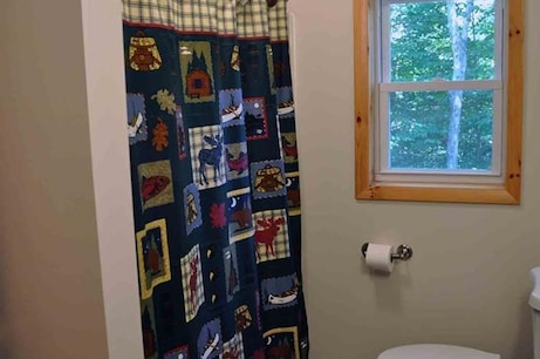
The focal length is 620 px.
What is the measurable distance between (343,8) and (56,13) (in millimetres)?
1611

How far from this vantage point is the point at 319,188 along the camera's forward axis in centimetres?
279

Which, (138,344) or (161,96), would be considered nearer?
(138,344)

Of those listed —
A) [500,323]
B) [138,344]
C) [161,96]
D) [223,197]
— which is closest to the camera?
[138,344]

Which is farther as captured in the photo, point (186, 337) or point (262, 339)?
point (262, 339)

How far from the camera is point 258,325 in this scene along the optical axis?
2.49m

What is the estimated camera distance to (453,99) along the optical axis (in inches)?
104

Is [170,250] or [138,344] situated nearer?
[138,344]

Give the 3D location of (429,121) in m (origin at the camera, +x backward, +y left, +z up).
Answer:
(-2.70, -0.69, 0.25)

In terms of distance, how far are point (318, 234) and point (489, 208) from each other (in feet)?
2.44

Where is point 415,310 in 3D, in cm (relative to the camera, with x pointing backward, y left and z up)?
(-272, -64, -57)

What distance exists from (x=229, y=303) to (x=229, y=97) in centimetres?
75

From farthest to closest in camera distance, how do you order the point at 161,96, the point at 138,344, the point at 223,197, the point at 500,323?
the point at 500,323, the point at 223,197, the point at 161,96, the point at 138,344

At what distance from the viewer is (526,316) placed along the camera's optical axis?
2563mm

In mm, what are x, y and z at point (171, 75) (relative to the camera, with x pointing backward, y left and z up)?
(-1885, 299, 315)

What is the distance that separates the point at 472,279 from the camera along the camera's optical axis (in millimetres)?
2616

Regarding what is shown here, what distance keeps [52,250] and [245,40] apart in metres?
1.37

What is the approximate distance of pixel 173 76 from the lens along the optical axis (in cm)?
190

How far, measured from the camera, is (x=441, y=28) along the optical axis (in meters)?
2.64

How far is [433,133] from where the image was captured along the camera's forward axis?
270cm

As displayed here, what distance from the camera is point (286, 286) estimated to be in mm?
2640

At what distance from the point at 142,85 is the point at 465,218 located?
1.50m

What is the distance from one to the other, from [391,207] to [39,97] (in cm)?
174
